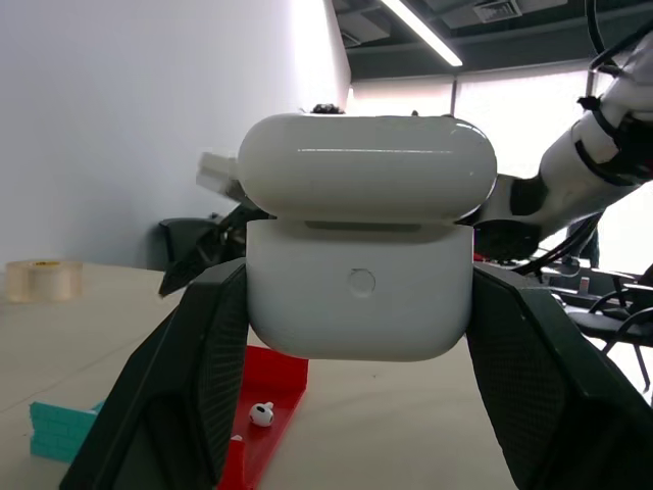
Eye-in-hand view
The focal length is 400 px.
- line length the surface at (375, 203) to the surface at (278, 190) (millimetres): 19
- line length the surface at (269, 335) to the surface at (570, 238) (millimetres): 394
- line length the surface at (373, 201) to the surface at (562, 342) (millimetres): 39
